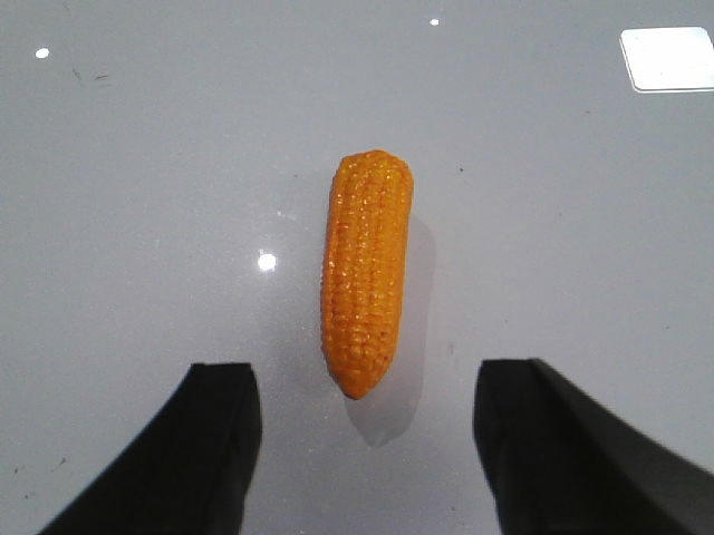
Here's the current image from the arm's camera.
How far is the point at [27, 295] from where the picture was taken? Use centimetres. The depth is 32.1 centimetres.
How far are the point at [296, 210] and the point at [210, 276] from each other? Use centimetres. approx 6.6 centimetres
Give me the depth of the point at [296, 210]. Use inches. The point at [296, 210] sits about 13.4 inches away.
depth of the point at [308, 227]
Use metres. Roughly 0.333 metres.
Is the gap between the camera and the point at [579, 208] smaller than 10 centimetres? nope
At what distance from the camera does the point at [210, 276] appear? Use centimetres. Somewhere near 32.0 centimetres.
